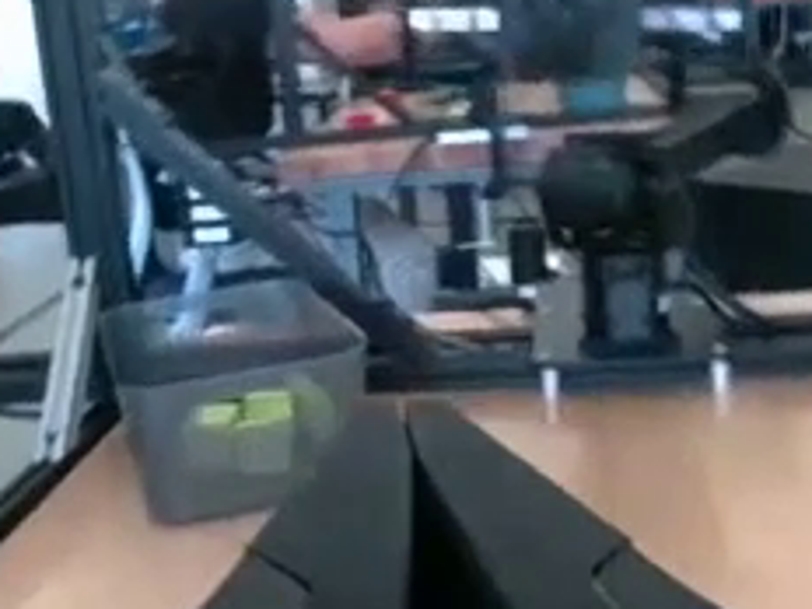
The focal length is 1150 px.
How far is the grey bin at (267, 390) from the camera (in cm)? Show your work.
Actual size ≈ 13.2 cm
Opposite edges: (124, 419), (362, 378)
Apparent size = √((362 − 124)² + (419 − 378)²) = 242 px
Depth = focal length × actual size ÷ apparent size = 1150 × 13.2 ÷ 242 = 62.7 cm
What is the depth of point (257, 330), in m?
0.771
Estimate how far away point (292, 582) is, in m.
0.069
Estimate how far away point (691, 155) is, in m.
0.768
